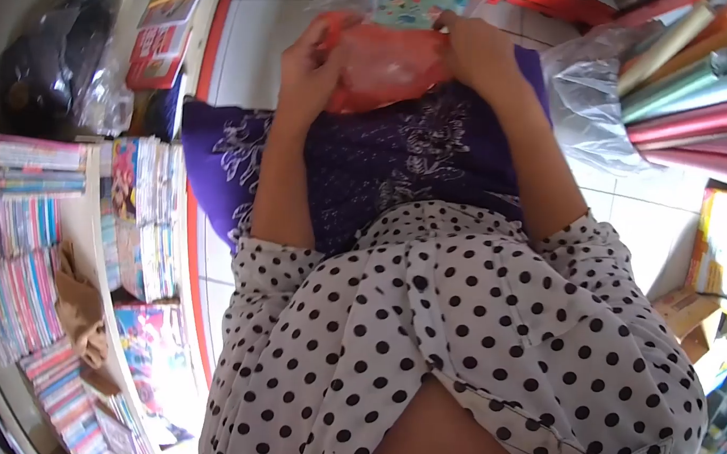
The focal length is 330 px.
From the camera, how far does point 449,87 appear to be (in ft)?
1.37

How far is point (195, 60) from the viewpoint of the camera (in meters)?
0.61

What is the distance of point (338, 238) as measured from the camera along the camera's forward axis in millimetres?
439

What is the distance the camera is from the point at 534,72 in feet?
1.26

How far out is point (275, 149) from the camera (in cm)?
33.6

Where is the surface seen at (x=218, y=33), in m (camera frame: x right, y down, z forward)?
(-0.397, -0.491, 0.688)

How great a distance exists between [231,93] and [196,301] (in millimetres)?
559

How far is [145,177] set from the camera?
569 mm

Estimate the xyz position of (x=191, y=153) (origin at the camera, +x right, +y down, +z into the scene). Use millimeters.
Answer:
(-211, -84, 352)

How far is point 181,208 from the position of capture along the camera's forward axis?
2.244 ft

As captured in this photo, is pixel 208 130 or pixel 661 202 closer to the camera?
pixel 208 130

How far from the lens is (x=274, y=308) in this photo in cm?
30.1

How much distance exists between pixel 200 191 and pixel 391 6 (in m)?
0.61

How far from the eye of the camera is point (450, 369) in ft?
0.64

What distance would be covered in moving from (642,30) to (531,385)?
2.202 ft

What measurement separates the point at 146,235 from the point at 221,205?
37.6 cm

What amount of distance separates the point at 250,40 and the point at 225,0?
0.464 ft

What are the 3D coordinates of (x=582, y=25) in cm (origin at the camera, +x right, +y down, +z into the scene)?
(68.0, -63.7, 71.9)

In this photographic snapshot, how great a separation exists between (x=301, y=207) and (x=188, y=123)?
180mm
